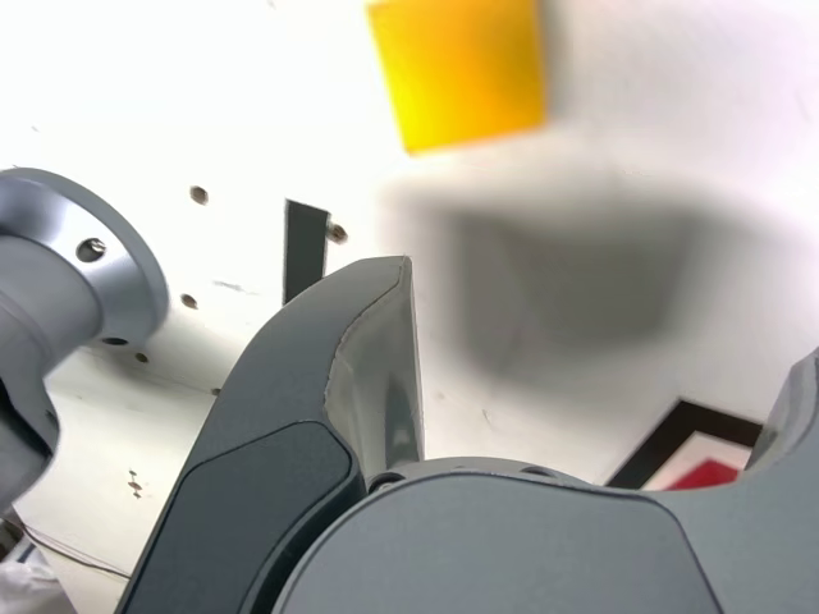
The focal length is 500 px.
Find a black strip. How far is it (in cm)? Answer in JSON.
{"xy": [305, 223], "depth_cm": 21.6}
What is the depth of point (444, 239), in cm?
20.5
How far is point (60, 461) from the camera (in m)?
0.420
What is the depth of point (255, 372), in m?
0.085
